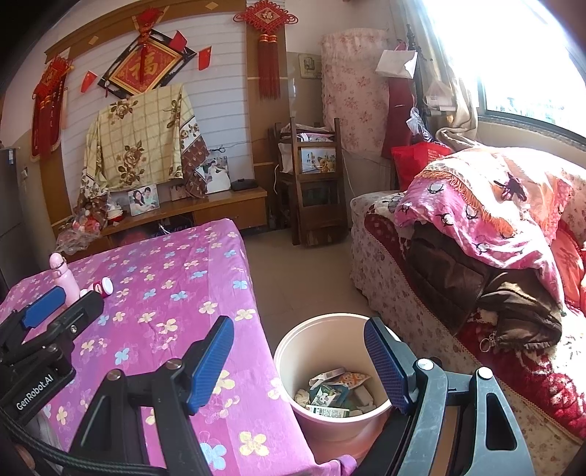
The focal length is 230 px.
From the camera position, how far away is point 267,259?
1.504 m

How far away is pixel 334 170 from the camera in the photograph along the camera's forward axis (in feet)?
5.018

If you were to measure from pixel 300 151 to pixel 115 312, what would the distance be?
1.381 meters

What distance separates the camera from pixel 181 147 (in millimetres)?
1285

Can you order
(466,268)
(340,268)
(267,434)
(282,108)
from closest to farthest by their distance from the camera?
(267,434), (466,268), (340,268), (282,108)

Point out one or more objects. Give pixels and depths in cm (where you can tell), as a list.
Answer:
- cream bin [293, 352]: 47.5 cm
- flask [64, 276]
- bottle [100, 287]

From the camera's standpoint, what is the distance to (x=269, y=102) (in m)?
1.539

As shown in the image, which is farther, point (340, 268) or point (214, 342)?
point (340, 268)

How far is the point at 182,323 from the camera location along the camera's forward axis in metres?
0.380

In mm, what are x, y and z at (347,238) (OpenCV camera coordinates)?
(387, -153, 1707)

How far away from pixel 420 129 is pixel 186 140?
1.511m

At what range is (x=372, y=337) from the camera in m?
0.103

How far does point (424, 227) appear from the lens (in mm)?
546

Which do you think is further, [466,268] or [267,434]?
[466,268]

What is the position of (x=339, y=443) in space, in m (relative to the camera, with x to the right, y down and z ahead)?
(0.113, 0.490, 0.440)

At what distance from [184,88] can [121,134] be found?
1.910ft

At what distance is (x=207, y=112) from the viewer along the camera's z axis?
140.8 cm

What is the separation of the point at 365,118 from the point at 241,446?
1819 mm
